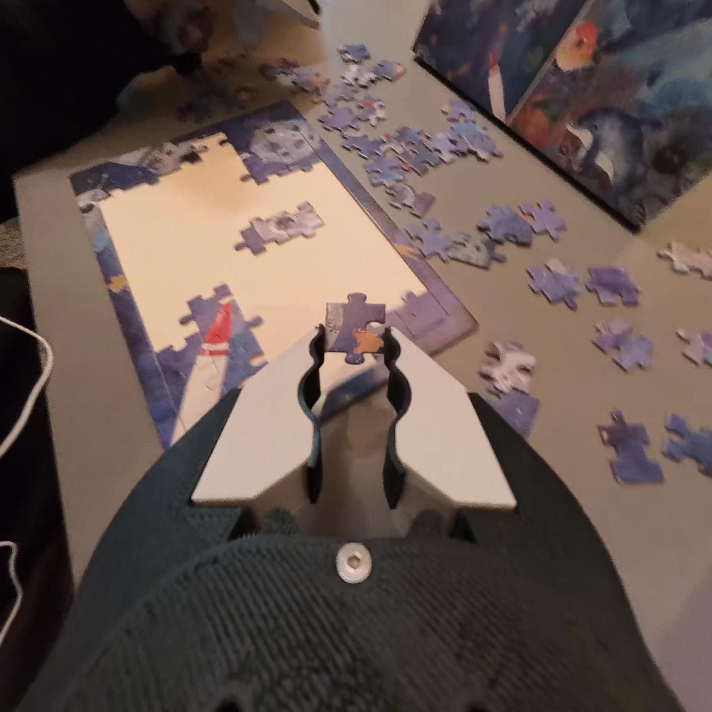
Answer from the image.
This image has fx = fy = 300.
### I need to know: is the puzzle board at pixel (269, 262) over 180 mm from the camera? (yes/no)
yes

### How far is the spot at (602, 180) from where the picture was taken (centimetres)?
around 24 cm

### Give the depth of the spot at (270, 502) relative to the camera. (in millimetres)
around 64 mm

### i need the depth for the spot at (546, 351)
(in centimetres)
around 20 cm

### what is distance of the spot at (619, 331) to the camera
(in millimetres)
around 208 mm

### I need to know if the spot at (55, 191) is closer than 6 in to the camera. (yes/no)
no

